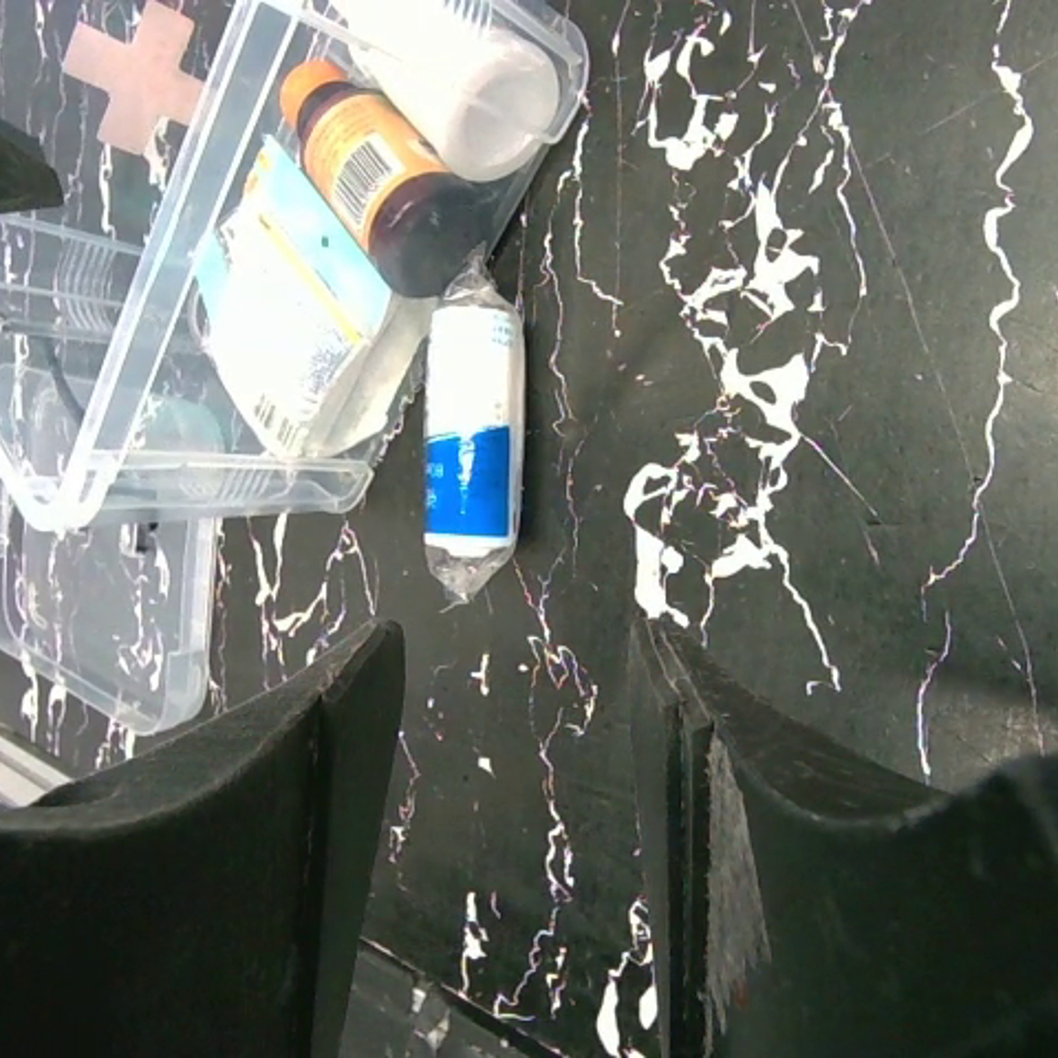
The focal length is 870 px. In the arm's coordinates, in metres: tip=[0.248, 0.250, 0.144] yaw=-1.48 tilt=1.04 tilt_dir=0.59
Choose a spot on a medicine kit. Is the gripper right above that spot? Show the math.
Medicine kit: at (362, 186)
Spot straight below the gripper: (805, 589)
Error right in the picture ≈ -0.130 m
Error up in the picture ≈ 0.129 m
Picture right, in the arm's axes = (cos(yaw), sin(yaw)) = (cos(-1.48), sin(-1.48)) = (0.091, -0.996)
Picture up, in the arm's axes = (-sin(yaw), cos(yaw)) = (0.996, 0.091)
Move = error right × picture right + error up × picture up = -0.130 × (0.091, -0.996) + 0.129 × (0.996, 0.091) = (0.117, 0.141) m
Target = tip + move = (0.248, 0.250) + (0.117, 0.141) = (0.365, 0.391) m
Length of the move = √(0.117² + 0.141²) = 0.183 m
Lined up (within 0.02 m)? 0.183 ≥ 0.02, so no
